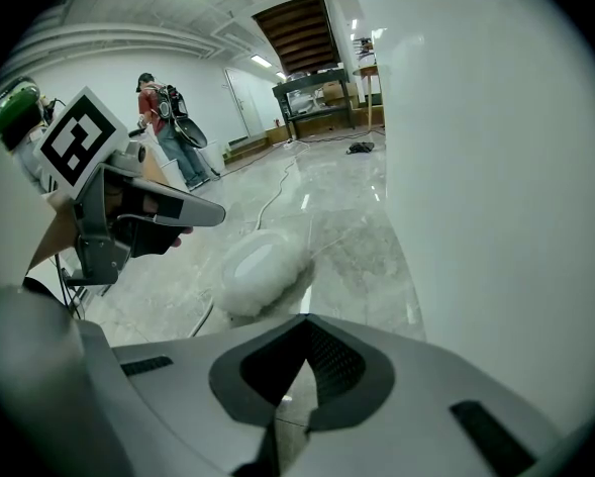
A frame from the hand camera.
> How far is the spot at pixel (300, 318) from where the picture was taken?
3.8 inches
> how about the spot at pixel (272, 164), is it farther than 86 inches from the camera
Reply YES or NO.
NO
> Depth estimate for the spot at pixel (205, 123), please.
88.4 inches
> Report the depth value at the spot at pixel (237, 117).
120.3 inches
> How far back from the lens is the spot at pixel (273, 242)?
9.1 inches
